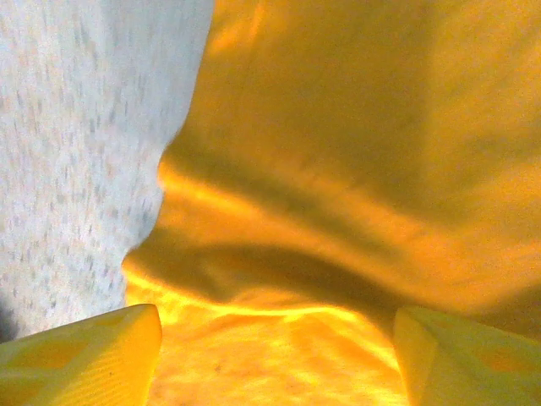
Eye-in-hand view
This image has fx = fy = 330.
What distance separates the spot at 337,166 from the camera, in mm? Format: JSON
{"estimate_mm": 129}
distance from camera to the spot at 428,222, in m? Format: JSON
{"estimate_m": 0.122}
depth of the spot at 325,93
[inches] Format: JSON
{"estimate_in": 5.0}
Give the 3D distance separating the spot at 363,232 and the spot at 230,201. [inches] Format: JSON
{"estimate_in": 2.3}
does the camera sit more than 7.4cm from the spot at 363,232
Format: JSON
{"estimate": true}
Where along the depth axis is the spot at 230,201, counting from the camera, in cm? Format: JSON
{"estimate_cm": 14.4}
